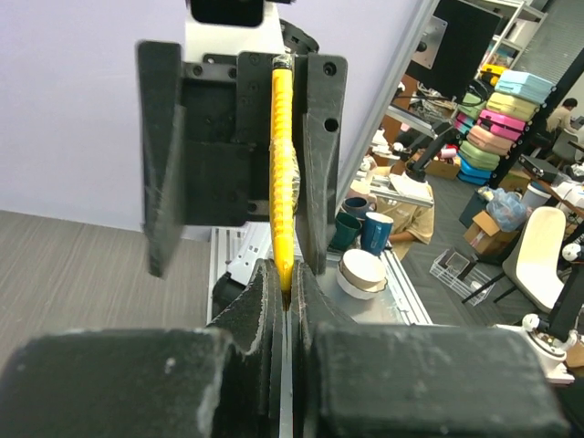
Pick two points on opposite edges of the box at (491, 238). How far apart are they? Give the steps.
Actual size ≈ 33.8 cm
Edges: (470, 225), (504, 246)
Size in pixels = √((504 − 470)² + (246 − 225)²) = 40 px
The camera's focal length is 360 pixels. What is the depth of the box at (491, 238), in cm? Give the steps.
Distance from the camera = focal length × actual size ÷ size in pixels = 360 × 33.8 ÷ 40 = 304.2 cm
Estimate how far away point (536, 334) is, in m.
0.852
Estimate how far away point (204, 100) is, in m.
0.207
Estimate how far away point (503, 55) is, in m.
4.490
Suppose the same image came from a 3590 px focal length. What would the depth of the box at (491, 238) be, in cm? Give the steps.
Distance from the camera = focal length × actual size ÷ size in pixels = 3590 × 33.8 ÷ 40 = 3033.5 cm
